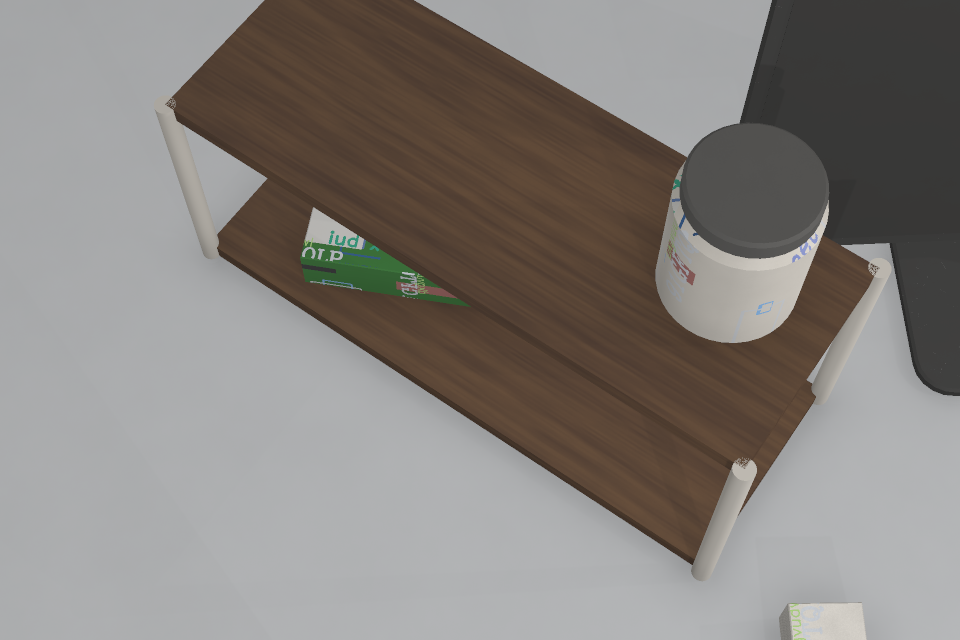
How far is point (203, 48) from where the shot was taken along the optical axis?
122.4 cm

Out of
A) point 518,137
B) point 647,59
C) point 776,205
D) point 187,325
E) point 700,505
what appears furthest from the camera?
point 647,59

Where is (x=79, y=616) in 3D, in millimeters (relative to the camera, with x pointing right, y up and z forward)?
(-264, -196, 1020)

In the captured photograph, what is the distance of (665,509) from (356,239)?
0.285 metres

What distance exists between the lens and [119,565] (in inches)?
40.76

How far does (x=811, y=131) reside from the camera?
920 millimetres

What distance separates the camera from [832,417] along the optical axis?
3.550ft

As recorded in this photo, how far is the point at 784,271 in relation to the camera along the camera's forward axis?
2.688 ft

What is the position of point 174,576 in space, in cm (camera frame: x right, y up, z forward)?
(-20.4, -17.1, 103.2)

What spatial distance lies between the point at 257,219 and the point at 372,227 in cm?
23.1

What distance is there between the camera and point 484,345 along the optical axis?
109.4cm

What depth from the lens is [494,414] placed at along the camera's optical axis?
1.070 metres

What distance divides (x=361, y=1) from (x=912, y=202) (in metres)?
0.381

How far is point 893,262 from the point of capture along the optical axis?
1.134 m

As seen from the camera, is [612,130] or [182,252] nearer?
[612,130]

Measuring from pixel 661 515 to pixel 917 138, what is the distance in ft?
0.980

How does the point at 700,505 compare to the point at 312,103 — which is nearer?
the point at 312,103
